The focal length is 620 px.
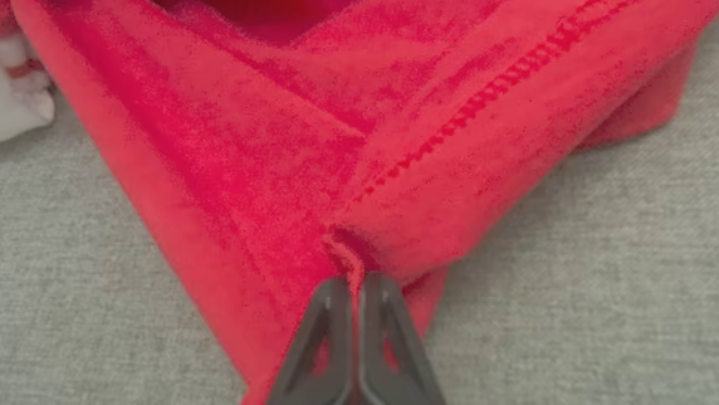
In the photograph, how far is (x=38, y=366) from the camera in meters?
0.138

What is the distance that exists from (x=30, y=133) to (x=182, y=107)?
7.6cm

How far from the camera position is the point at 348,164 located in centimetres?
12.2

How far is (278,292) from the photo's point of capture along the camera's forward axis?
0.376 feet

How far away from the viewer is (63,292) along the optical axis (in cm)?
14.7

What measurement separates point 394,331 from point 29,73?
13.6cm

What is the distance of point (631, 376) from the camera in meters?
0.103

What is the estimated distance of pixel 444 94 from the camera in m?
0.111

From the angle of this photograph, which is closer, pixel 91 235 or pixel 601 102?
pixel 601 102

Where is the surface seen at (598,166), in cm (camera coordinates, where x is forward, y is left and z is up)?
(12.7, -4.8, 0.7)

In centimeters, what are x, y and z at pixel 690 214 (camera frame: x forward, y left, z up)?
(11.6, -6.1, -0.2)

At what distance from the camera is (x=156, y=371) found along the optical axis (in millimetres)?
128

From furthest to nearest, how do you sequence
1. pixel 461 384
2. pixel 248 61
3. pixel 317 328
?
pixel 248 61 → pixel 461 384 → pixel 317 328

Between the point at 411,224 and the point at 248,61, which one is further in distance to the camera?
the point at 248,61

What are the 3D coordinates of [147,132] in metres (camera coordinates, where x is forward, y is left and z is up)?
(0.133, 0.046, 0.015)

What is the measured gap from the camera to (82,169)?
0.168m

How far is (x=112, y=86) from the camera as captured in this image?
13.8 cm

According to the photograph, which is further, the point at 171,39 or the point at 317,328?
the point at 171,39

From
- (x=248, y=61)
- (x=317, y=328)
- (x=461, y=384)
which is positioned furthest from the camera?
(x=248, y=61)

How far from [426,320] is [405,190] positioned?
27 mm

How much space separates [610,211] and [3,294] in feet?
0.468

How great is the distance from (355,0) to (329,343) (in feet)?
0.288

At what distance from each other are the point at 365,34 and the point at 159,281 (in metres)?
0.072
